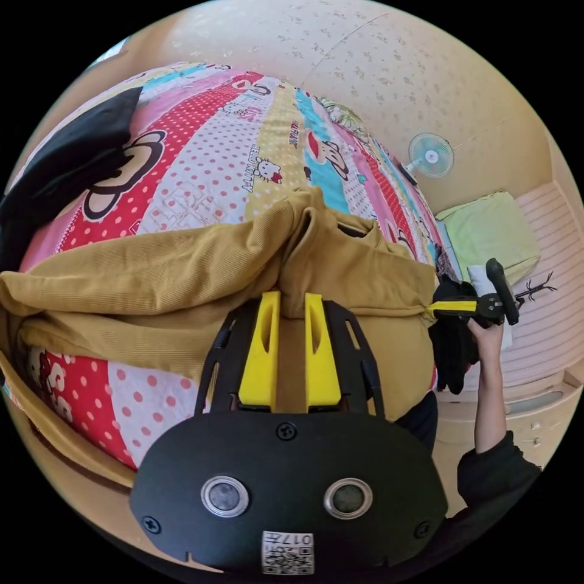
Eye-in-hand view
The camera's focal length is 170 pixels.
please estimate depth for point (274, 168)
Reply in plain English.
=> The range from the camera to point (274, 168) is 24.1 centimeters.
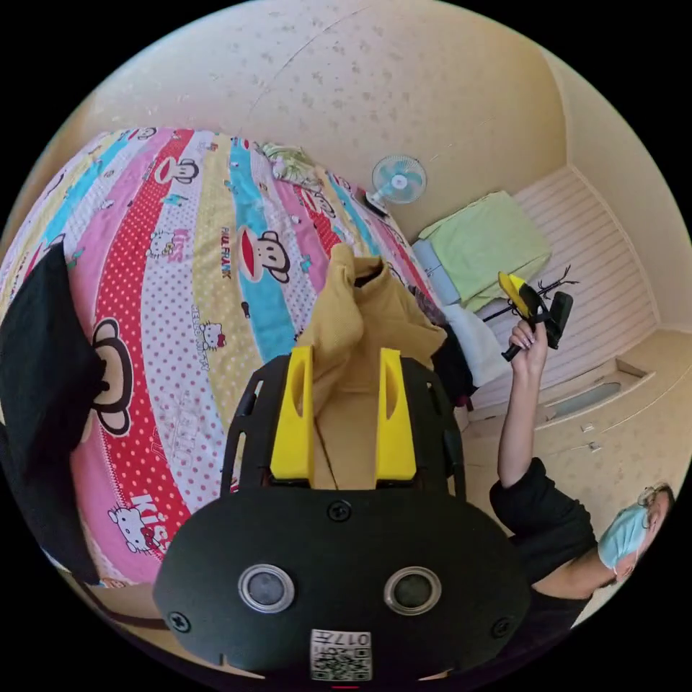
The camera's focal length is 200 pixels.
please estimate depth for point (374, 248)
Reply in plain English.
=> The range from the camera to point (374, 248) is 97.5 centimeters.
